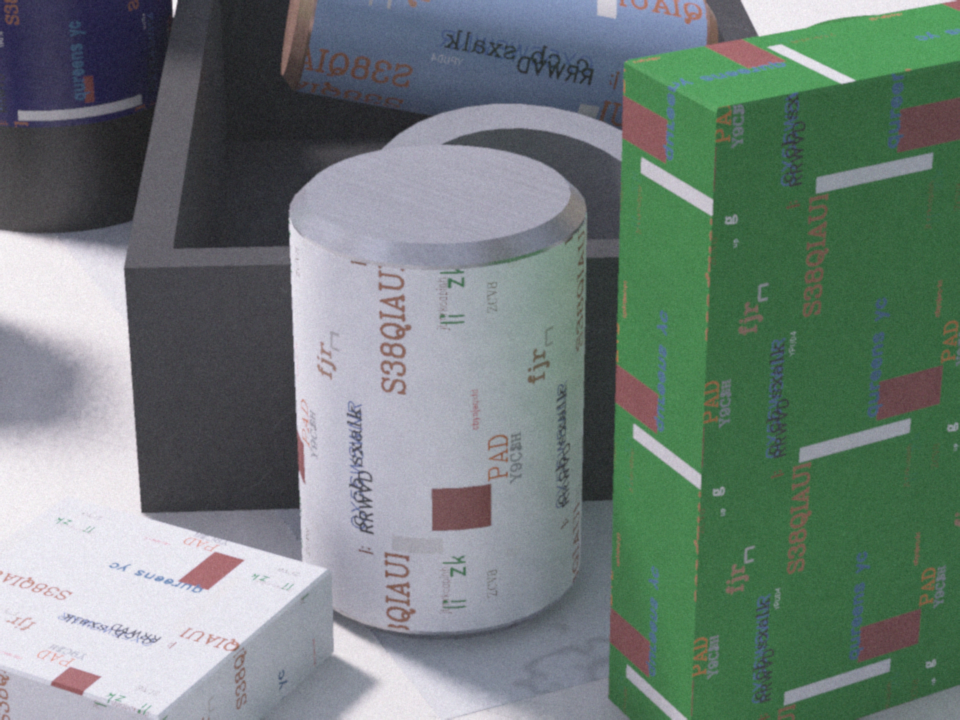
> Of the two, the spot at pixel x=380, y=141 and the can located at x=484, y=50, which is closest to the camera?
the can located at x=484, y=50
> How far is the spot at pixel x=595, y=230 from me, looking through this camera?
approximately 75.8 cm
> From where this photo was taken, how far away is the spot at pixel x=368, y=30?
approximately 75.4 cm
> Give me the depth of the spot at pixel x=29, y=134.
approximately 85.0 cm
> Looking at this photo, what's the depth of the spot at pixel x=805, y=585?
approximately 56.4 cm
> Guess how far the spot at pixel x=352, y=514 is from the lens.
approximately 61.1 cm
